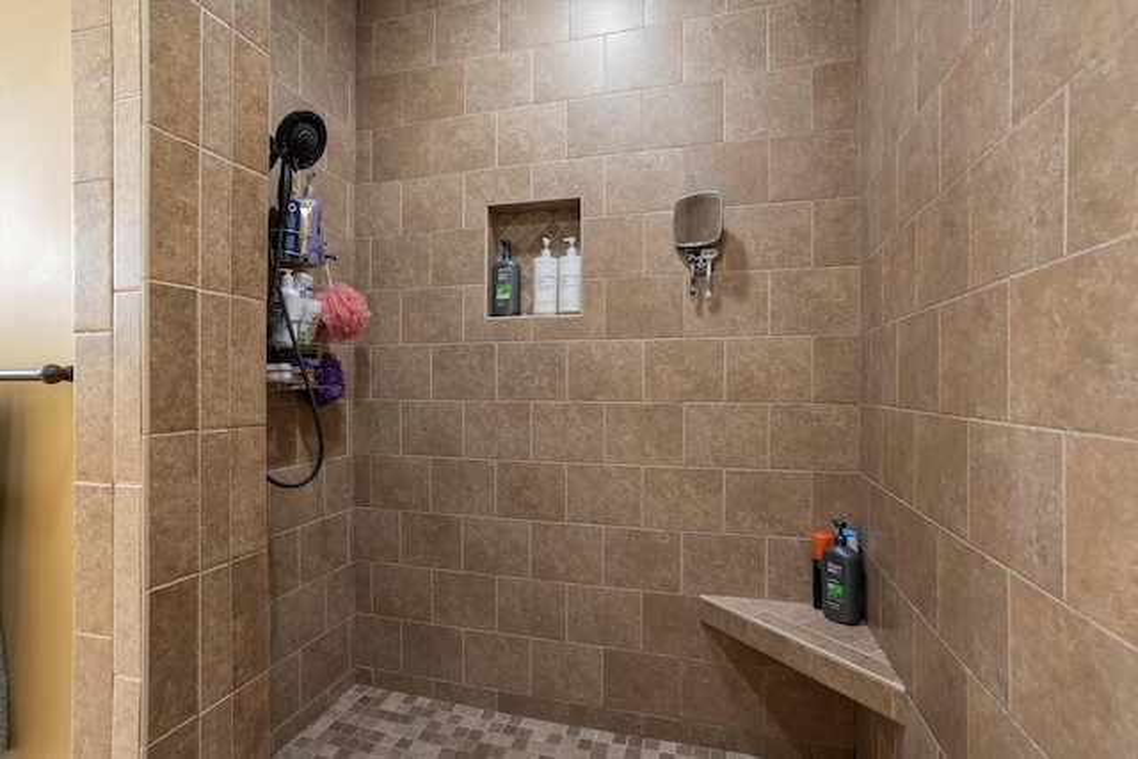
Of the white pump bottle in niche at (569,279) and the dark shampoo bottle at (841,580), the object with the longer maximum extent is the dark shampoo bottle.
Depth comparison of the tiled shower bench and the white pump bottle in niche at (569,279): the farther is the white pump bottle in niche.
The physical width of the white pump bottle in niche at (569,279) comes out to 0.2 feet.
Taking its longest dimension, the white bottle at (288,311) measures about 0.6 feet.
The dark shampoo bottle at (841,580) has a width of 0.3 feet.
